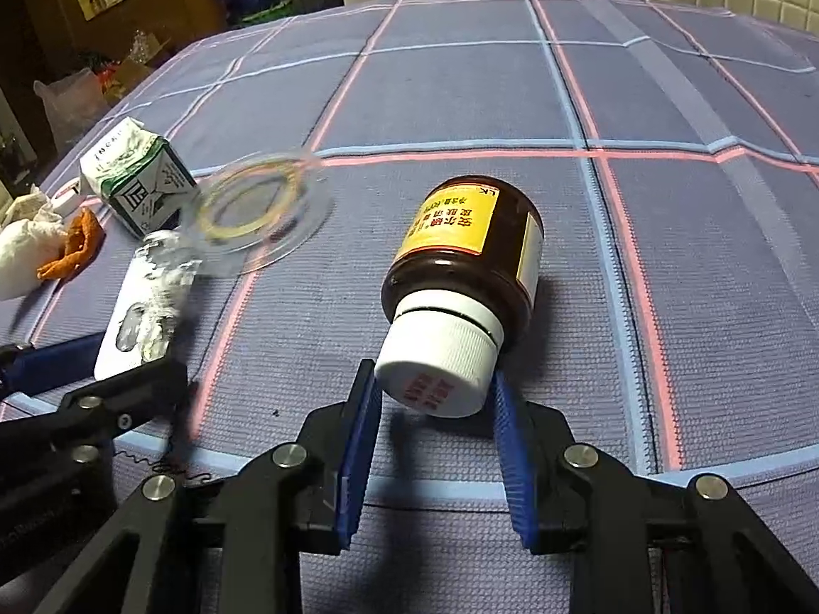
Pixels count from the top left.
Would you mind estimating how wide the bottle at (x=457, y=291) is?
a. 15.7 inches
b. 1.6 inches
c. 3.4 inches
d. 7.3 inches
b
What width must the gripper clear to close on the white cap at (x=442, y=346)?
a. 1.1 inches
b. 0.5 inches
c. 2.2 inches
a
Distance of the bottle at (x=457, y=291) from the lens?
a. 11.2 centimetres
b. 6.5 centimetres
a
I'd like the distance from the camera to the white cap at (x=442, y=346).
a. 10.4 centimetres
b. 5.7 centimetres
a
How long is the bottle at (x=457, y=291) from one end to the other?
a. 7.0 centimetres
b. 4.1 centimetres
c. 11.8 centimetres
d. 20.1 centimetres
a
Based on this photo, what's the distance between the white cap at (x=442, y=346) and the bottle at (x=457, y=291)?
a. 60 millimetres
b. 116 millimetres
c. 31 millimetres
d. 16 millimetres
d
